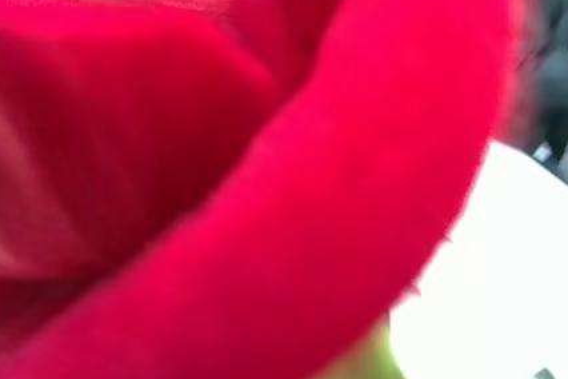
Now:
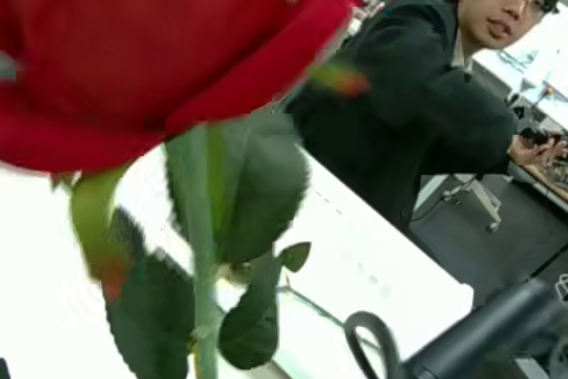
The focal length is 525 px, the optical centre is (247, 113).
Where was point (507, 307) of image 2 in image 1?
out of view
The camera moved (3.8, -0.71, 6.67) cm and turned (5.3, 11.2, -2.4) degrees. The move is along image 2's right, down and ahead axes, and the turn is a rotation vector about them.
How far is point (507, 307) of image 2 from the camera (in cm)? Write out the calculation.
In image 1: out of view, so can't triangulate
Depth ≈ 27.9 cm
